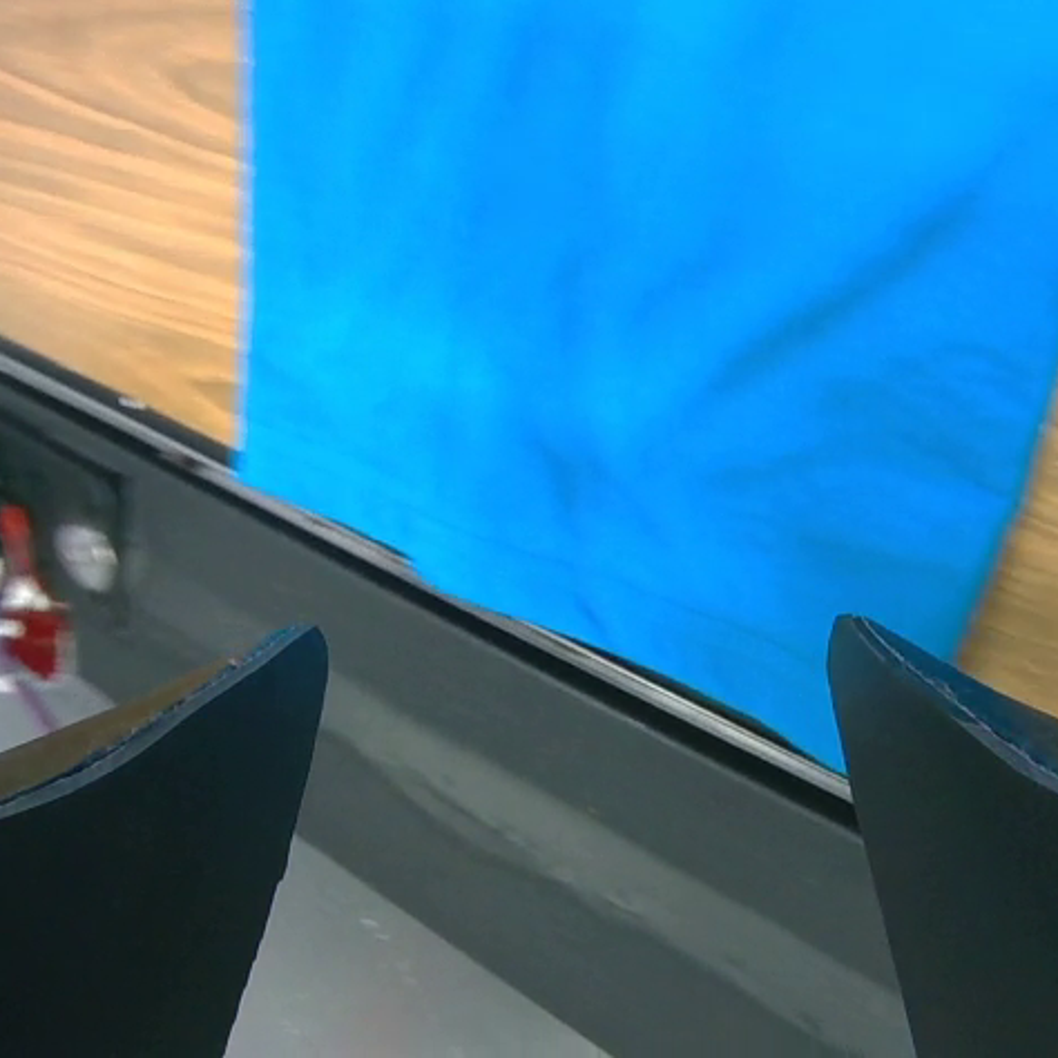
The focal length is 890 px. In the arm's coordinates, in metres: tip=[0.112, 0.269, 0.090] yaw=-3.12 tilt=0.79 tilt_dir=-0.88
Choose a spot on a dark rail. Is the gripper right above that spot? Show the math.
Dark rail: at (556, 768)
Going straight down, the gripper lands at: (727, 548)
Gap right in the image ≈ -0.053 m
Gap up in the image ≈ -0.076 m
Image right, in the arm's axes = (cos(yaw), sin(yaw)) = (cos(-3.12), sin(-3.12)) = (-1.000, -0.022)
Image up, in the arm's axes = (-sin(yaw), cos(yaw)) = (0.022, -1.000)
Move = gap right * image right + gap up * image up = -0.053 * (-1.000, -0.022) + (-0.076) * (0.022, -1.000) = (0.051, 0.077) m
Target = tip + move = (0.112, 0.269) + (0.051, 0.077) = (0.163, 0.346) m
Distance to move = sqrt(0.051^2 + 0.077^2) = 0.092 m
Lined up (within 0.02 m)? 0.092 >= 0.02, so no
